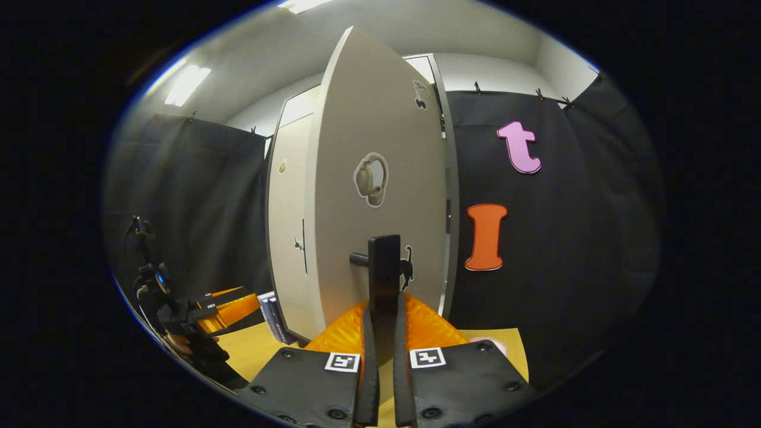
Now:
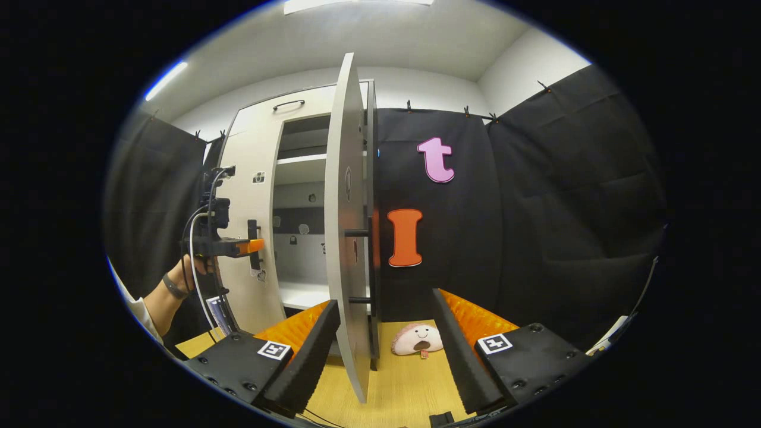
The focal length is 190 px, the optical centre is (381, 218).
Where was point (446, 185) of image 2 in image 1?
[533, 177]
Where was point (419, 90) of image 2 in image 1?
[482, 72]
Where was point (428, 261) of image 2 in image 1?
[508, 265]
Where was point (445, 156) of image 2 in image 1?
[528, 142]
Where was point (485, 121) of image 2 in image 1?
[561, 105]
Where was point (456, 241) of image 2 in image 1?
[541, 244]
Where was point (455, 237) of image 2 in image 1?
[540, 240]
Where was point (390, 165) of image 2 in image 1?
[470, 153]
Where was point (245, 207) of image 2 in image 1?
[300, 202]
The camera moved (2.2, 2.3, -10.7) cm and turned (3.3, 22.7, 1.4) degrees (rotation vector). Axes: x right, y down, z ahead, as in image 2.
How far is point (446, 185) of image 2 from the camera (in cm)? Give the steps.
Same point in image 1: (533, 177)
Lens distortion: too large to triangulate
Depth ≈ 92.0 cm
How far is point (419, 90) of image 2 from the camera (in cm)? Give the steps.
Same point in image 1: (482, 72)
Lens distortion: too large to triangulate
Depth ≈ 148.7 cm
